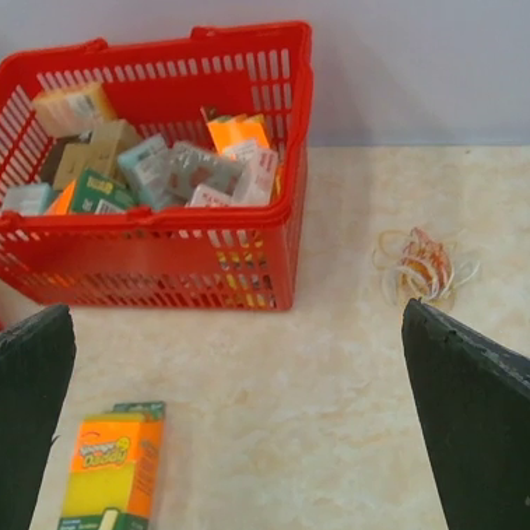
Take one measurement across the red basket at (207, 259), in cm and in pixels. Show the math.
Actual size ≈ 34.9 cm
Edge pixels: (105, 304), (110, 47)
Size in the image = sqrt((110 - 105)^2 + (304 - 47)^2) = 257 px
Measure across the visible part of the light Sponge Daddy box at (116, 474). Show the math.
Actual size ≈ 9.3 cm
Edge pixels: (70, 468), (156, 480)
Size in the image = sqrt((156 - 70)^2 + (480 - 468)^2) = 87 px
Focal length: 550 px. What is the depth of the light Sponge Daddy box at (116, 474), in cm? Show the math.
Distance from the camera = focal length * actual size / size in the image = 550 * 9.3 / 87 = 58.8 cm
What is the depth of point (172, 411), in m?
0.660
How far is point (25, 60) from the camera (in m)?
0.775
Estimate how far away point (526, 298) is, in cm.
65.9
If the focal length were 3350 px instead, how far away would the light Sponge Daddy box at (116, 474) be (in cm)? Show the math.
Distance from the camera = focal length * actual size / size in the image = 3350 * 9.3 / 87 = 358.1 cm
